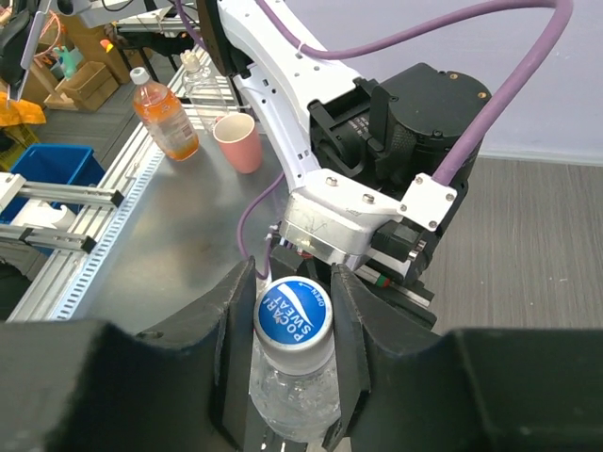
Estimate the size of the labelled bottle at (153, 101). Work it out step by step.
Real size ≈ 20.2 cm
Edge pixels: (133, 69), (189, 156)
Size in the image = √((189 - 133)² + (156 - 69)²) = 103 px
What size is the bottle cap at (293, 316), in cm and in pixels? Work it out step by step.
Real size ≈ 3.6 cm
Edge pixels: (291, 277), (296, 374)
Size in the image = √((296 - 291)² + (374 - 277)²) = 97 px
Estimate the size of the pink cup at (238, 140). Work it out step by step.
Real size ≈ 12.1 cm
Edge pixels: (230, 115), (248, 173)
Size in the image = √((248 - 230)² + (173 - 115)²) = 61 px
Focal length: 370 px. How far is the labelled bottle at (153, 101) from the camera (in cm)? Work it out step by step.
Depth = focal length × real size / size in the image = 370 × 20.2 / 103 = 72.6 cm
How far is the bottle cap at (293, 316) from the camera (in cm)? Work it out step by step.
Depth = focal length × real size / size in the image = 370 × 3.6 / 97 = 13.7 cm
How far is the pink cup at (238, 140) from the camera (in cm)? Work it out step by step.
Depth = focal length × real size / size in the image = 370 × 12.1 / 61 = 73.4 cm
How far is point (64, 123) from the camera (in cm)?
231.6
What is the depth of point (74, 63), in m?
2.340
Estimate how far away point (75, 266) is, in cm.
71.7
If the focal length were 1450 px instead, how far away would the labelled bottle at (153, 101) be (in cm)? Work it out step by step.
Depth = focal length × real size / size in the image = 1450 × 20.2 / 103 = 284.4 cm
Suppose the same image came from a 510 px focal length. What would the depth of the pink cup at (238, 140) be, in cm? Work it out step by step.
Depth = focal length × real size / size in the image = 510 × 12.1 / 61 = 101.2 cm
